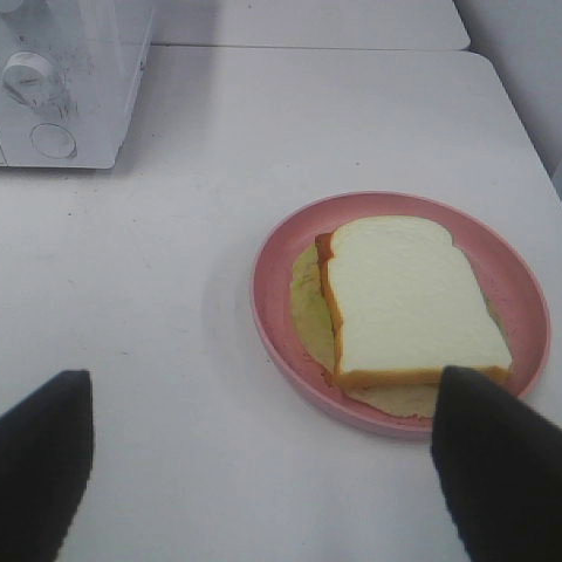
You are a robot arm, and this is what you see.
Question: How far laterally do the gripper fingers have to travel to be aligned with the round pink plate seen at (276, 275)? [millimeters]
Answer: 16 millimeters to the right

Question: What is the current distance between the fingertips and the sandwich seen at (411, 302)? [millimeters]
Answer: approximately 285 millimeters

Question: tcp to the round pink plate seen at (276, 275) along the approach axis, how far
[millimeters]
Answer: approximately 315 millimeters

